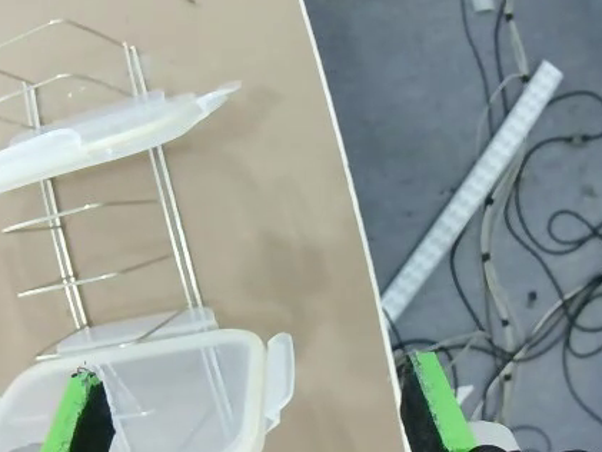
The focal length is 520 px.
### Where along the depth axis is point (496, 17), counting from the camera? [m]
roughly 1.189 meters

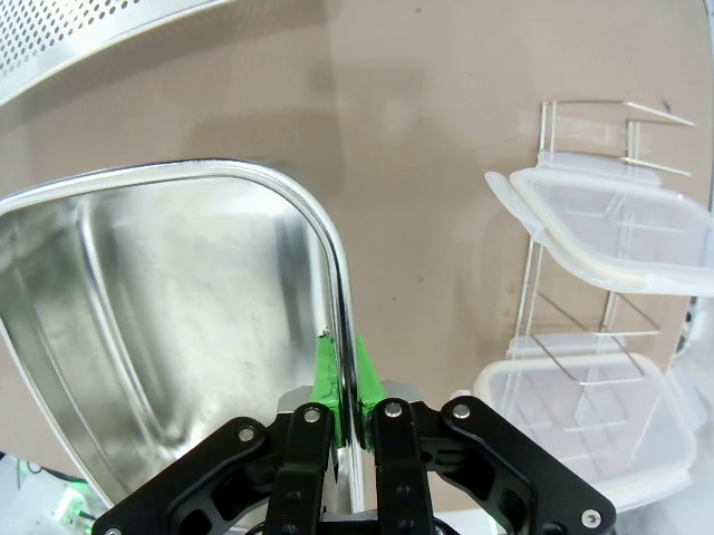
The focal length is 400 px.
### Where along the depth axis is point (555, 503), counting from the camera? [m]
roughly 0.071 meters

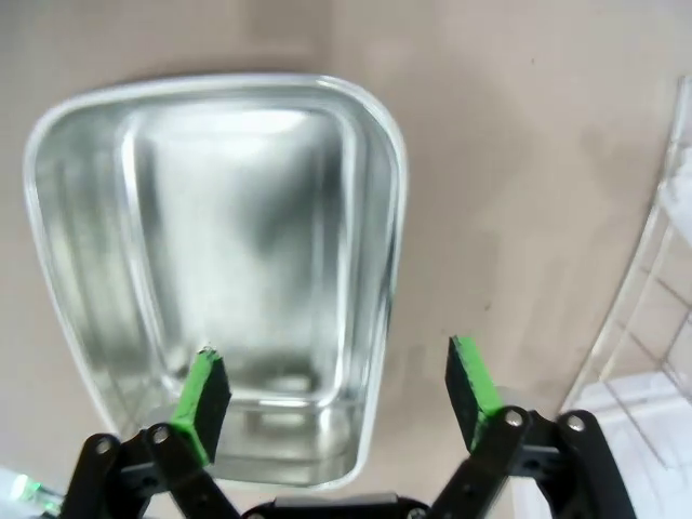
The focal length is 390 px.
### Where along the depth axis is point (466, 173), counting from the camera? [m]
roughly 0.165 meters

